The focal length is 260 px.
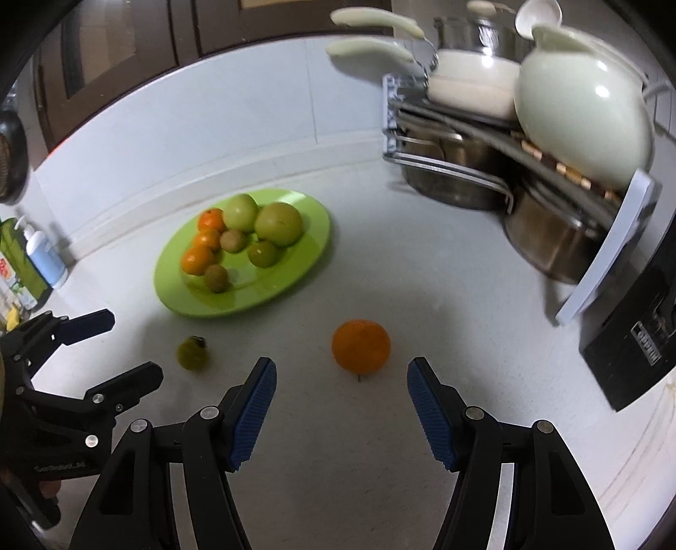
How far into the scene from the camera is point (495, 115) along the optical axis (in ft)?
0.70

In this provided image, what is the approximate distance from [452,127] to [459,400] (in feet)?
0.97

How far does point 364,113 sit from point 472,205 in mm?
251

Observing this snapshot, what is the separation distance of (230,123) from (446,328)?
42.8 centimetres

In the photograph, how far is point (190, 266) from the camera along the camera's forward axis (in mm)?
250

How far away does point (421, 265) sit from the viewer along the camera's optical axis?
0.845 feet

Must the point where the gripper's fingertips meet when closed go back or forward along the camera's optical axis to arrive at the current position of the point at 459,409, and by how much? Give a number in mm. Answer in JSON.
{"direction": "back", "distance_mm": 53}

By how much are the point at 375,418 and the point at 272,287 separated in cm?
14.1

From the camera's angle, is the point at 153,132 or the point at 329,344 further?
the point at 153,132

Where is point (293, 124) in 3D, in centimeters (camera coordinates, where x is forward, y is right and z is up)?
(36.9, -8.2, 28.0)

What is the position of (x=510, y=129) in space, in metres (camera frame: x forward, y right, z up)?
(0.202, 0.186, 0.178)

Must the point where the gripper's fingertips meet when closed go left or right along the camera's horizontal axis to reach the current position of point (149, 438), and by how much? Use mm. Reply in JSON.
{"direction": "left", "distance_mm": 62}

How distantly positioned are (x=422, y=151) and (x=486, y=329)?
0.23 m

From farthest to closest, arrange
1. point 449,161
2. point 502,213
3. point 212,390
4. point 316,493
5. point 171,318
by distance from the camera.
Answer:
point 502,213 → point 449,161 → point 171,318 → point 212,390 → point 316,493

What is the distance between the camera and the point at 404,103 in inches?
11.70

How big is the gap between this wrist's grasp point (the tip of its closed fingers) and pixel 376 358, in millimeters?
43

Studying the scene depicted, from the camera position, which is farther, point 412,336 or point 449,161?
point 449,161

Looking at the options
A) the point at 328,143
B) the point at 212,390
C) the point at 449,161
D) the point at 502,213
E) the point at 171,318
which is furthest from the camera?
the point at 328,143

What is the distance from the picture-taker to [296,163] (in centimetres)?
41.1

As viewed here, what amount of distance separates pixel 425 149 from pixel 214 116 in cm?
32.9

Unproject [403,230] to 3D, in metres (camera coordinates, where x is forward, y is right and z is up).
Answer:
(0.298, 0.073, 0.072)

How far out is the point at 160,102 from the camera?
25.4 cm

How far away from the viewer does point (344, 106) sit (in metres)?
0.37

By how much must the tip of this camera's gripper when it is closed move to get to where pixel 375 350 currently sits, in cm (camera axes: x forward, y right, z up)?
(3.6, 2.1, -0.2)

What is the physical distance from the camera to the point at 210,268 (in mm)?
236

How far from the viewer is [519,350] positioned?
0.18 meters

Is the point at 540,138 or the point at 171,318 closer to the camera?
the point at 540,138
